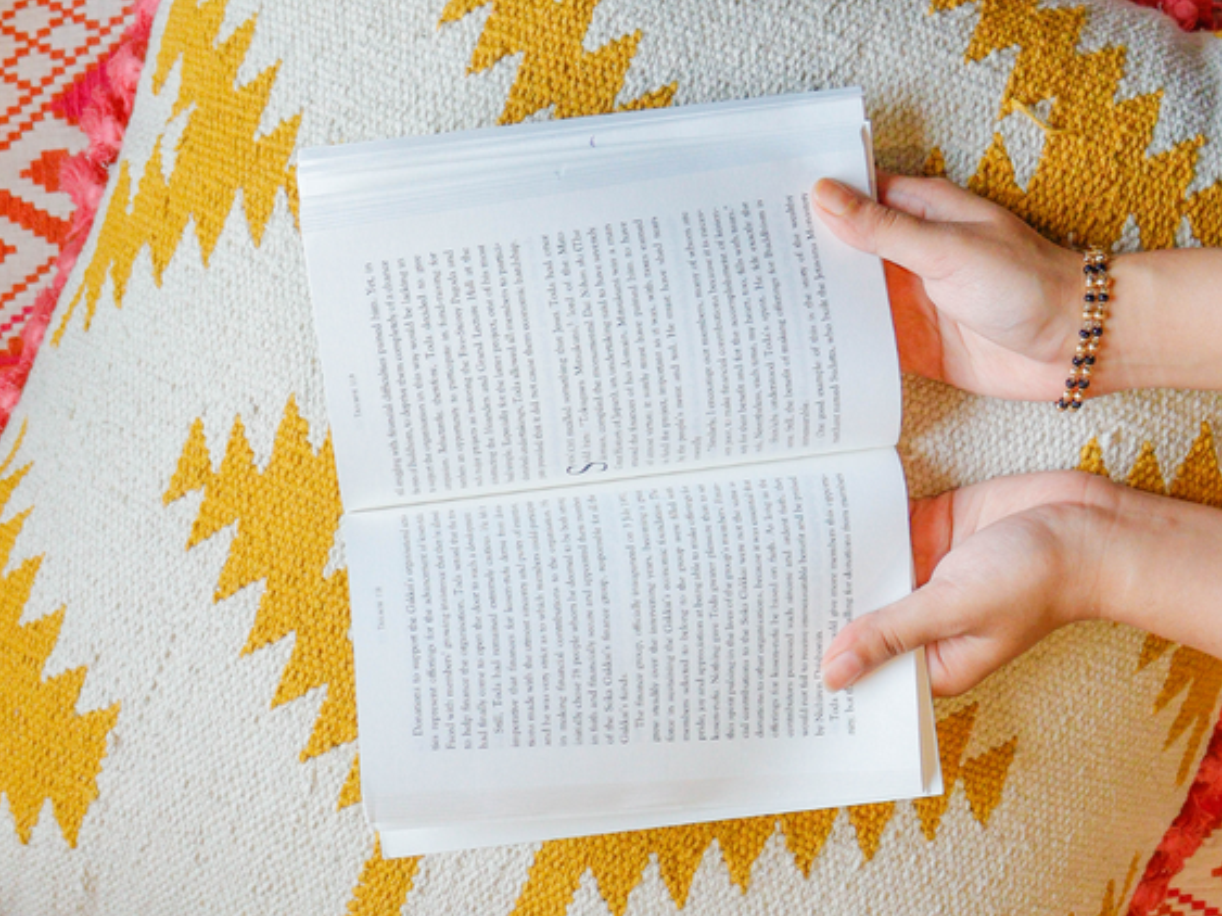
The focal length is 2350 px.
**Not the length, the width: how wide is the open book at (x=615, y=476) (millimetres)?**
Something like 254 millimetres.

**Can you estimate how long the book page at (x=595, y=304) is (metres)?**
Roughly 0.204 metres.

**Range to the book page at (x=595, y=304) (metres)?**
Roughly 0.847 metres.

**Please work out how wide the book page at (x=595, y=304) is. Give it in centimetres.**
Roughly 12.7 centimetres.

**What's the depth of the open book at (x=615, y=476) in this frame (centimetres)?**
The open book at (x=615, y=476) sits about 85.7 centimetres away.

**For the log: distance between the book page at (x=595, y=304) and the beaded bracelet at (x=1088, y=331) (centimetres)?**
17.5 centimetres

